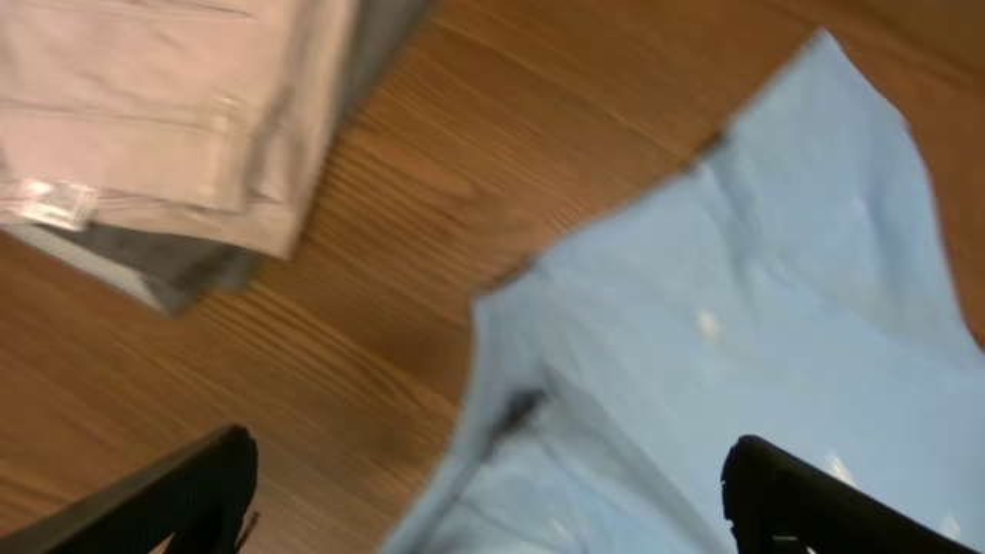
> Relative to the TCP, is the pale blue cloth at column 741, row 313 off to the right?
yes
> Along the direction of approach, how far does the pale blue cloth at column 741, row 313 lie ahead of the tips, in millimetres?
210 millimetres
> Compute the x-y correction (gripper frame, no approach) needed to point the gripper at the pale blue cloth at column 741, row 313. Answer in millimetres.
159 millimetres right, 90 millimetres down
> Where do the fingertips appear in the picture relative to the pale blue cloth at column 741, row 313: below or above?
below
